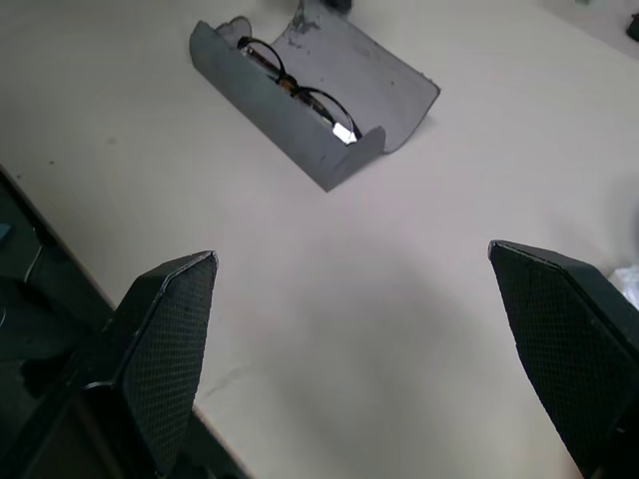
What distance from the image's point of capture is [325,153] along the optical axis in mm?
249

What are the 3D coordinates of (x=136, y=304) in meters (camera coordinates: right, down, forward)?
(-0.030, 0.011, 0.067)

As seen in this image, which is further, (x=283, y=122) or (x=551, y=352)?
(x=283, y=122)

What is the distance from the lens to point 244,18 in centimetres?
34.6

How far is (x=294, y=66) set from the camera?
33.3 centimetres

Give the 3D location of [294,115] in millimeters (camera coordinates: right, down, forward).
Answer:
(-13, -81, 257)

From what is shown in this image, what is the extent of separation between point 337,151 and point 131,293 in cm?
19.1

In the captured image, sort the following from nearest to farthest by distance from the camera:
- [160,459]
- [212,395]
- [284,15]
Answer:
[160,459]
[212,395]
[284,15]

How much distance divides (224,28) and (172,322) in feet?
1.04

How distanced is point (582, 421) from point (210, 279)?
80mm

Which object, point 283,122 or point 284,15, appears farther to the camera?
point 284,15

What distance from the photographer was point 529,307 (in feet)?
0.27

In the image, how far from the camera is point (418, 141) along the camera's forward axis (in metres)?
0.31

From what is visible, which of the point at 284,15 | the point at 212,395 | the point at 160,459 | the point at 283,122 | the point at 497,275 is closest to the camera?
the point at 160,459

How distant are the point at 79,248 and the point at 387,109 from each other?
0.800ft

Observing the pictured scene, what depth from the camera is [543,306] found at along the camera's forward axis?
78 mm

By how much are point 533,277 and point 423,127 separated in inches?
10.25

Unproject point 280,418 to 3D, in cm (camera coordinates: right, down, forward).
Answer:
(-1.6, 8.4, 18.3)

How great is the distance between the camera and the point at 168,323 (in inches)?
2.76

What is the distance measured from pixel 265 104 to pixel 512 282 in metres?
0.22

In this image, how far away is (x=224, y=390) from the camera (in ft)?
0.61

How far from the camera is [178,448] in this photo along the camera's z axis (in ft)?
0.23

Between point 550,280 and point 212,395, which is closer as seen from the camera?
point 550,280
